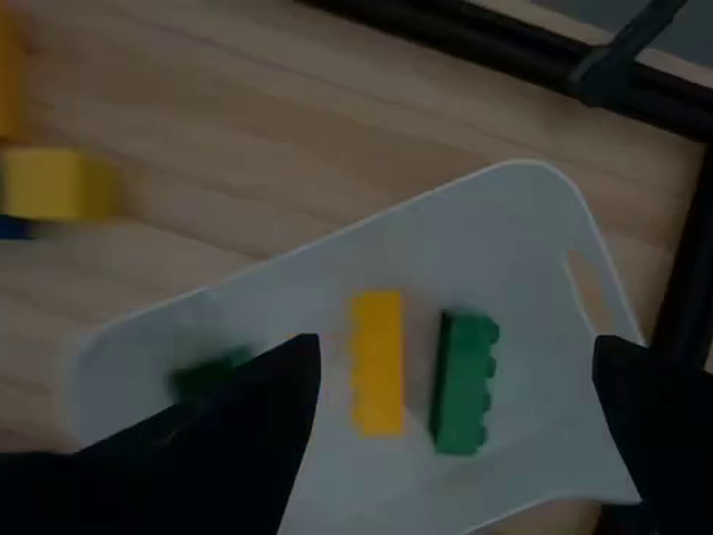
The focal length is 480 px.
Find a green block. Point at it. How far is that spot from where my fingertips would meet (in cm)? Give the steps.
Where the fingertips would meet: pixel (463, 352), depth: about 10.9 cm
Green block: pixel (468, 329), depth: about 22.3 cm
Forward = object depth - fingertip depth = 22.3 - 10.9 = 11.4 cm
Right of the fingertips: about 1.3 cm
Down from the fingertips: about 0.9 cm
Total distance = sqrt(forward^2 + right^2 + down^2) = sqrt(11.4^2 + 1.3^2 + 0.9^2) = 11.5 cm
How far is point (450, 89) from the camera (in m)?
0.25
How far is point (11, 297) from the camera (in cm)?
23.7
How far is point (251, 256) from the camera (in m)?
0.24
